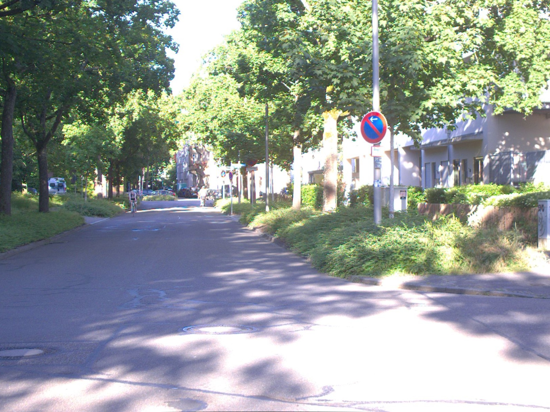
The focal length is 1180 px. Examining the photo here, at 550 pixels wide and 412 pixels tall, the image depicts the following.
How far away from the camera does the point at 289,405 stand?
8052 mm

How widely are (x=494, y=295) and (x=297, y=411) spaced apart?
843 centimetres

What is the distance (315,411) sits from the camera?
7.89 meters

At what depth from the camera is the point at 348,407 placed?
802cm

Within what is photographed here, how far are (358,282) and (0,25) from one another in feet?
47.1

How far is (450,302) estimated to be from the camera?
14.6 meters

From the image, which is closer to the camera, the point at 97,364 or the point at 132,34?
the point at 97,364

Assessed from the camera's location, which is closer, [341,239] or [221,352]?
[221,352]

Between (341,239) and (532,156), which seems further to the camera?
(532,156)

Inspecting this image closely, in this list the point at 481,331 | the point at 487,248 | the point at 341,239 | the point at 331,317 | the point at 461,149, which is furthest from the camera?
the point at 461,149

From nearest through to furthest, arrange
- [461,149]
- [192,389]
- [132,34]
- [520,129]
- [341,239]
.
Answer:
1. [192,389]
2. [341,239]
3. [132,34]
4. [520,129]
5. [461,149]

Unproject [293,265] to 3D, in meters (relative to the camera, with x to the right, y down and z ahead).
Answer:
(0.34, 1.11, 21.95)

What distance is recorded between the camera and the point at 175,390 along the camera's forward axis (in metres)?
8.66

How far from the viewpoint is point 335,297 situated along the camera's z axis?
15.2 metres

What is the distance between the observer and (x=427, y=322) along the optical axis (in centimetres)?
1237

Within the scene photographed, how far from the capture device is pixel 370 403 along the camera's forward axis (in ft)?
26.9

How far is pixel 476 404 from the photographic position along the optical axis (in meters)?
8.09

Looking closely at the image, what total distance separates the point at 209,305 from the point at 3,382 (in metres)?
5.39

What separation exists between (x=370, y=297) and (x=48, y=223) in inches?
882

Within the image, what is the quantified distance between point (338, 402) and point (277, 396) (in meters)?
0.49

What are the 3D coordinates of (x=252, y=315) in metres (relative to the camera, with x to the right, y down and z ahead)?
(-0.25, 1.23, 13.29)

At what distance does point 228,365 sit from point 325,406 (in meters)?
1.71

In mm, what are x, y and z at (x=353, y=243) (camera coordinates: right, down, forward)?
(1401, 658, 20992)
